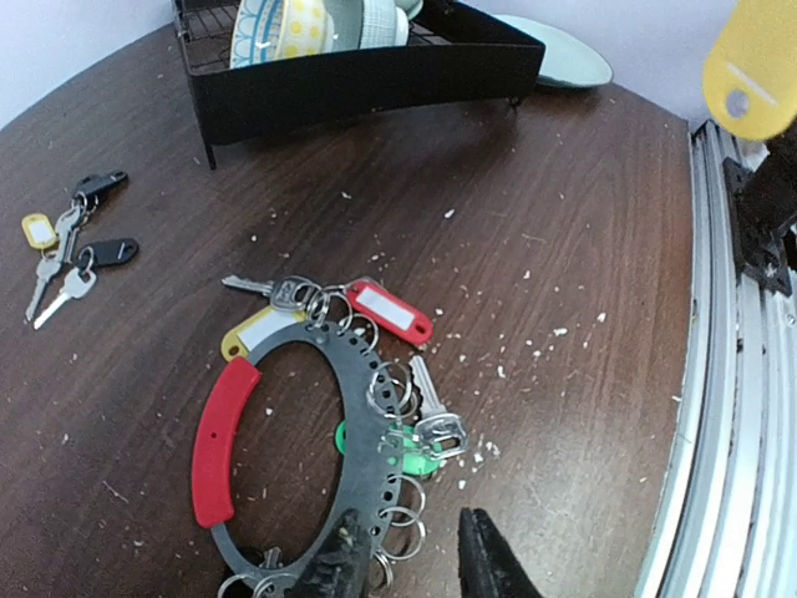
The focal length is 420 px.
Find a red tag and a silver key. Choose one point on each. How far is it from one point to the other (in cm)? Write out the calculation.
Red tag: at (396, 317), depth ≈ 21.3 cm
Silver key: at (76, 287), depth ≈ 20.4 cm
Difference across the image ≈ 20.2 cm
Depth difference = 21.3 − 20.4 = 0.9 cm
Distance = √(difference across the image² + depth difference²) = √(20.2² + 0.9²) = 20.2 cm
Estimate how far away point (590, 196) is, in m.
0.298
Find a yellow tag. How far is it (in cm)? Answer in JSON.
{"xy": [255, 329], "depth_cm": 20.6}
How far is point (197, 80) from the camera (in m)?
0.190
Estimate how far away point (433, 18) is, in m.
0.402
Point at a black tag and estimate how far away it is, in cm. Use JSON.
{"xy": [101, 254], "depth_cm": 21.7}
